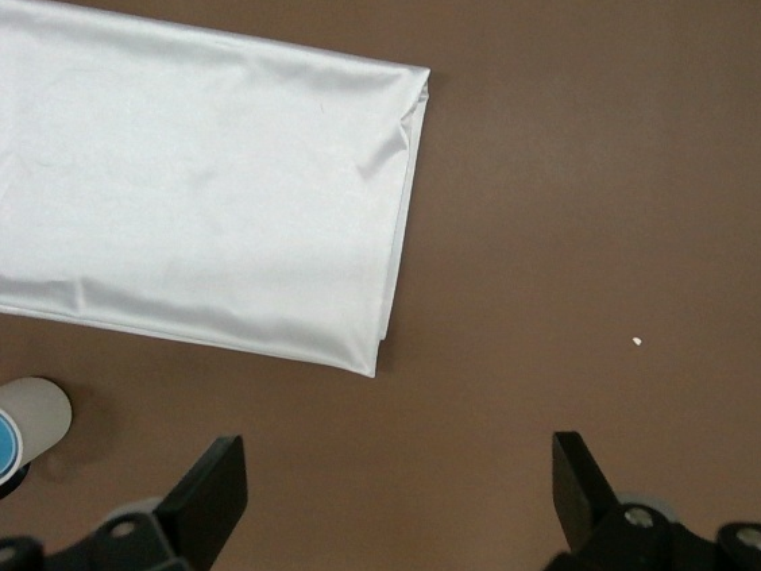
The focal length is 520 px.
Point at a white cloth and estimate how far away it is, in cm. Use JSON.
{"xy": [205, 184], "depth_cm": 58.5}
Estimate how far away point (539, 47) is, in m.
0.58
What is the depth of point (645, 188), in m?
0.59
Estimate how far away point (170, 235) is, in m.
0.59
